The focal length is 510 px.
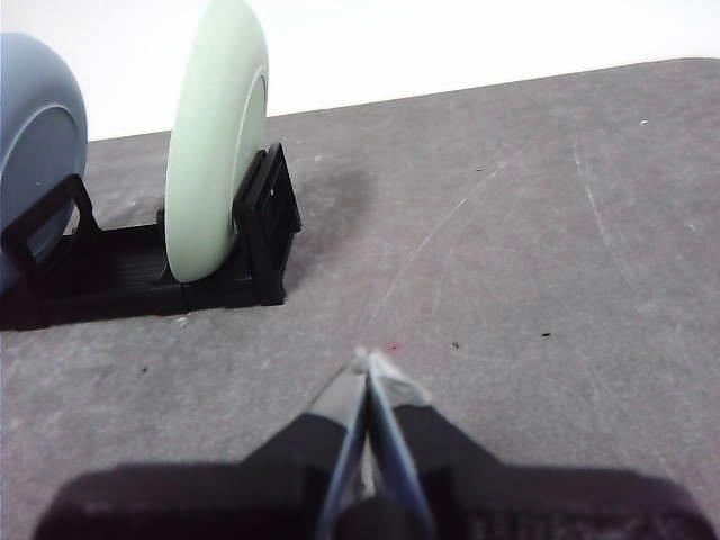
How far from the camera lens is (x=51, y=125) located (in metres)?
0.37

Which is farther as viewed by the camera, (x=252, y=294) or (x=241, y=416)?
(x=252, y=294)

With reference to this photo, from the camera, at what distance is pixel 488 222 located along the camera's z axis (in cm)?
41.7

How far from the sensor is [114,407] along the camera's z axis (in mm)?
302

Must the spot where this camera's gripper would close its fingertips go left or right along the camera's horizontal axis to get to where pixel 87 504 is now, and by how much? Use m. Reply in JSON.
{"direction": "left", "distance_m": 0.029}

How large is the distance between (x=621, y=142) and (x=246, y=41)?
14.94 inches

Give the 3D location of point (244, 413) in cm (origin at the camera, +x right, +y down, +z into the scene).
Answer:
(-6.9, 8.1, 28.4)

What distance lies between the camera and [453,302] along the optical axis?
33.9 centimetres

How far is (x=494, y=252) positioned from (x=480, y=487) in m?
0.34

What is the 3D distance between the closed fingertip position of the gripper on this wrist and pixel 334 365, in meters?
0.18

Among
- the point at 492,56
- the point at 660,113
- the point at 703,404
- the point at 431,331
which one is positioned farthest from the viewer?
the point at 492,56

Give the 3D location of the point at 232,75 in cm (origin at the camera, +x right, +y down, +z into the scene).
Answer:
(-7.7, -10.8, 28.6)

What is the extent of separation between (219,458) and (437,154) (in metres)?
0.39

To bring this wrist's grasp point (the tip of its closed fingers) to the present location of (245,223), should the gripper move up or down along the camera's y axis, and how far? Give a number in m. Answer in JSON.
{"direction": "up", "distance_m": 0.055}

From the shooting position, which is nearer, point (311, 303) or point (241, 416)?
point (241, 416)

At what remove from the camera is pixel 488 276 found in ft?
1.17

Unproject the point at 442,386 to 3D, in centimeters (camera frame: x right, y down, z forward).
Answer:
(4.1, 6.5, 27.9)

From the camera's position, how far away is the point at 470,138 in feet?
1.88

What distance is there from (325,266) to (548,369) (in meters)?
0.19

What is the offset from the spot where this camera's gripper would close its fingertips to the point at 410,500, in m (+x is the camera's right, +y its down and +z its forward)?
(0.006, 0.010, -0.055)

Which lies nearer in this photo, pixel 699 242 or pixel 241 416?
pixel 241 416

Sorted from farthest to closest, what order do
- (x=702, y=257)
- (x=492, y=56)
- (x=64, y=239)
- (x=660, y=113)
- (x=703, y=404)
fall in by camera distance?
(x=492, y=56) → (x=660, y=113) → (x=64, y=239) → (x=702, y=257) → (x=703, y=404)

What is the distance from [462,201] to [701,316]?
210 millimetres

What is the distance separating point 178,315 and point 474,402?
224mm

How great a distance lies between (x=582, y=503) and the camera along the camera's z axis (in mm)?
53

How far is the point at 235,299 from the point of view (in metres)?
0.37

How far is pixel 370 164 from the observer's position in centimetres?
55.5
